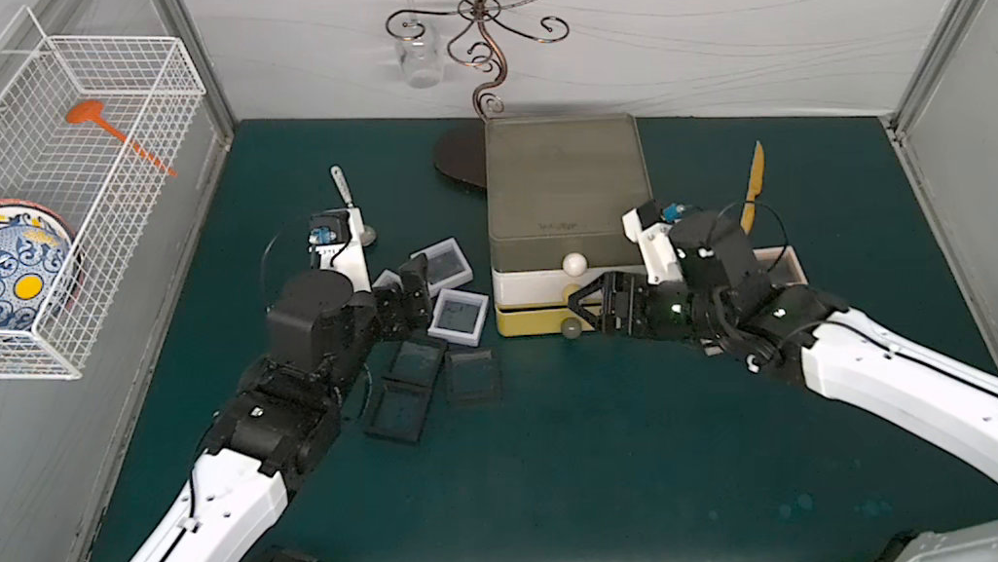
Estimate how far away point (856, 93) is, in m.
1.229
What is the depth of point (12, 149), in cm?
72.4
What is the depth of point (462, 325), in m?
0.971
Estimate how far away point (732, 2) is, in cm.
109.3
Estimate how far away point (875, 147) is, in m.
1.220
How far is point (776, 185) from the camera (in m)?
1.157
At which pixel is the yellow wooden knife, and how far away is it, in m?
(757, 158), 1.190 m
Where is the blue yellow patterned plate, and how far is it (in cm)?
(7, 266), 63.9 cm
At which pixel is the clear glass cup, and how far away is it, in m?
(421, 69), 1.055 m
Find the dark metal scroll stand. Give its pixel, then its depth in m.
(473, 45), 0.860 m
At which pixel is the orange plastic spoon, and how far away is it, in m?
(89, 111), 0.797 m
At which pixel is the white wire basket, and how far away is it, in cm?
(15, 242), 63.6 cm
